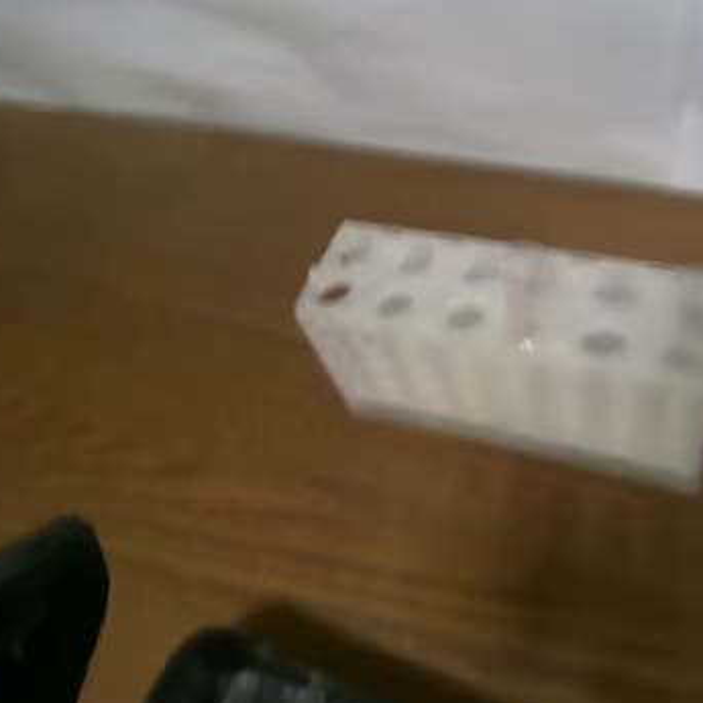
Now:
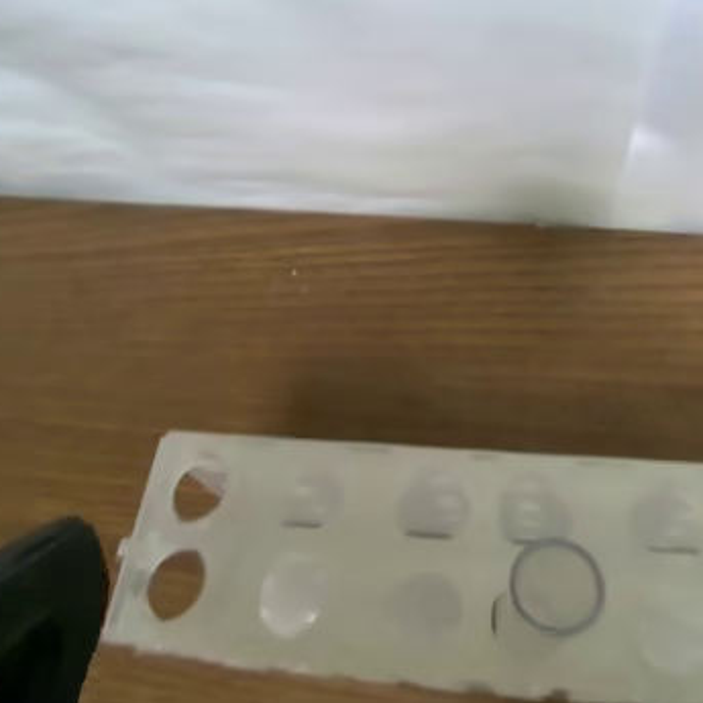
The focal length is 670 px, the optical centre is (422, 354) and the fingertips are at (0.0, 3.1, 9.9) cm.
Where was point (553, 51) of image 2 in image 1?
[620, 51]
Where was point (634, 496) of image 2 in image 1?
[601, 279]
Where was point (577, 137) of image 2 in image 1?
[640, 114]
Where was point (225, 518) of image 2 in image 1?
[366, 267]
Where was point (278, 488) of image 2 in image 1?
[397, 256]
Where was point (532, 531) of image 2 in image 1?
[535, 289]
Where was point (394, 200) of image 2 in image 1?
[509, 154]
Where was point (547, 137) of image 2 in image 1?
[618, 113]
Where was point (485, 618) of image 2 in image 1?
[499, 326]
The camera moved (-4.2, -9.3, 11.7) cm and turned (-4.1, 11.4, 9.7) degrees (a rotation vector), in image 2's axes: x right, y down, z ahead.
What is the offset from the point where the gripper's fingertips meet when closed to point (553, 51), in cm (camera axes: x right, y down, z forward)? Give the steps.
Same point in image 1: (620, 51)
Lens distortion: small
Corrected for the turn = (620, 51) rotated by (4.1, -11.4, -9.7) degrees = (429, -17)
Disparity in x = 429 − 553 = -124 px
Pixels from centre = 429 − 422 = 7 px
Depth = (focal length × move right − pixels from centre × move ahead) / disparity = (670 × (-4.2) − 7 × 11.7) / (-124) = (-2814 − 81.9) / (-124) = -2895.9 / (-124) = 23.4 cm
Right of the camera = (x − centre x) × depth / focal length = (553 − 422) × 23.4 / 670 = 4.6 cm
Down from the camera = (y − centre y) × depth / focal length = (51 − 354) × 23.4 / 670 = -10.6 cm
From the fingertips = (right, down, depth) − fingertips = (4.6, -10.6, 23.4) − (0.0, 3.1, 9.9) = (4.6, -13.7, 13.5) cm
Is that point where the fingertips would close? no
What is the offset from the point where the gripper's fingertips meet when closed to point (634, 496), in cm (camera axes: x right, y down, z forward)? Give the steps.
Same point in image 1: (601, 279)
Lens distortion: small
Corrected for the turn = (601, 279) rotated by (4.1, -11.4, -9.7) degrees = (447, 216)
Disparity in y = 216 − 496 = -280 px
Pixels from centre = 216 − 354 = -138 px
Depth = (focal length × move down − pixels from centre × move ahead) / disparity = (670 × (-9.3) − (-138) × 11.7) / (-280) = (-6231 − (-1614.6)) / (-280) = -4616.4 / (-280) = 16.5 cm
Right of the camera = (x − centre x) × depth / focal length = (634 − 422) × 16.5 / 670 = 5.2 cm
Down from the camera = (y − centre y) × depth / focal length = (496 − 354) × 16.5 / 670 = 3.5 cm
From the fingertips = (right, down, depth) − fingertips = (5.2, 3.5, 16.5) − (0.0, 3.1, 9.9) = (5.2, 0.4, 6.6) cm
Is that point where the fingertips would close? no
